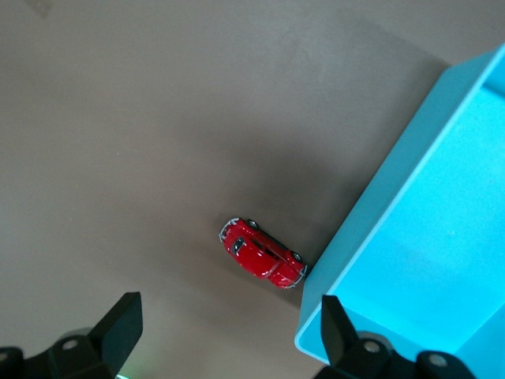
[request] With a forward move of 30 centimeters, do the fingertips end up short of where they'd be level with the toy? (Y/N)
[reply] N
[request] With the blue box located at (413, 264) as the goal, is the required motion of the toy to the left or to the right in the image?
[reply] right
